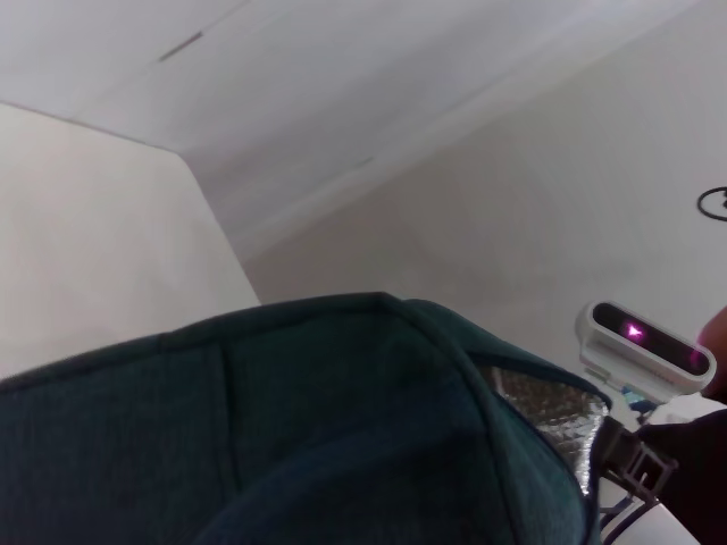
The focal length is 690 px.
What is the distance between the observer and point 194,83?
0.652 metres

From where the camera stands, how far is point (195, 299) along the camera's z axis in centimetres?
67.0

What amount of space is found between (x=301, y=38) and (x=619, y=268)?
1.051 meters

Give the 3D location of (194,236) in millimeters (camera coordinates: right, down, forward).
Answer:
(-171, -42, 735)

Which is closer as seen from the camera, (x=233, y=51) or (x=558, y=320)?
(x=233, y=51)

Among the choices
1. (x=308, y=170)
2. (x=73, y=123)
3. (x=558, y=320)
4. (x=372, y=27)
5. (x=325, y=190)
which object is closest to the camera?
(x=73, y=123)

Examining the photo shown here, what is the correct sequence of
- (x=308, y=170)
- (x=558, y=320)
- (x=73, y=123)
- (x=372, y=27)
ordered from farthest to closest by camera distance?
(x=558, y=320), (x=308, y=170), (x=372, y=27), (x=73, y=123)

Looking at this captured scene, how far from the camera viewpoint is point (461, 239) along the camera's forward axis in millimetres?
1507

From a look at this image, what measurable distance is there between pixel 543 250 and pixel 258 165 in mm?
757

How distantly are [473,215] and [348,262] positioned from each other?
0.292m

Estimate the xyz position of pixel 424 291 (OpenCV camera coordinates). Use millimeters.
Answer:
(150, 34, 1530)

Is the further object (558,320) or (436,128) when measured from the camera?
(558,320)

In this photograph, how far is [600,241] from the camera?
58.60 inches

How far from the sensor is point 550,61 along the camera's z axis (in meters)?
1.247

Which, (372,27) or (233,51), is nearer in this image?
(233,51)

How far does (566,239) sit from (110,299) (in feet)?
3.783

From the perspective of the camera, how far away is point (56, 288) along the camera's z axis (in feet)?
1.584

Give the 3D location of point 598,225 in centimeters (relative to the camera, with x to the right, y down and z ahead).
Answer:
(51.5, -10.8, 148.3)

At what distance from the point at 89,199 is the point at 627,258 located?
1214 mm

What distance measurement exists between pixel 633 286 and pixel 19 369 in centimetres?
134.2

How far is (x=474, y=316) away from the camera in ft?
5.027

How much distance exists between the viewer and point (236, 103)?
2.445 ft

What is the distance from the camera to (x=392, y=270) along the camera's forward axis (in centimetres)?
152.9
